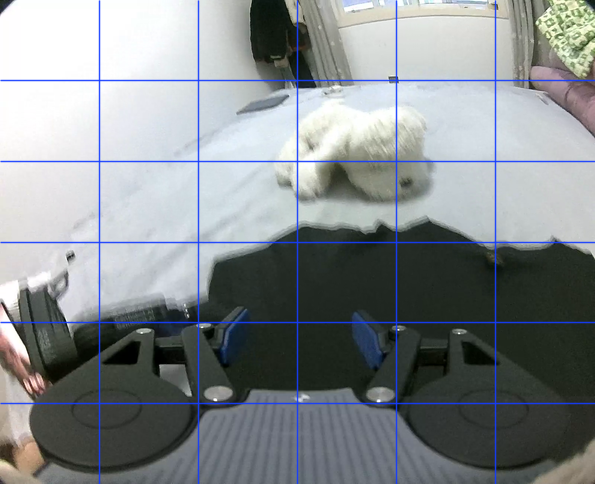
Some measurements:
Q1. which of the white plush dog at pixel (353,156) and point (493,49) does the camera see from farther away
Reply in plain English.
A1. Point (493,49) is further.

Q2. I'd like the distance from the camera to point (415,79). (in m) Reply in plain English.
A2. About 1.839 m.

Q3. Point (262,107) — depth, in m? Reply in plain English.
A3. I'd estimate 1.314 m.

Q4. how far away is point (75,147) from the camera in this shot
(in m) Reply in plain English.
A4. Around 0.992 m.

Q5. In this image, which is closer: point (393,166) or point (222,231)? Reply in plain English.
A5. point (393,166)

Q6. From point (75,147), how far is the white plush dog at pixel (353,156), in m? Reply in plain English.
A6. About 1.407 m.

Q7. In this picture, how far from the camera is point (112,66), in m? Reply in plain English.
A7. That's 1.020 m.

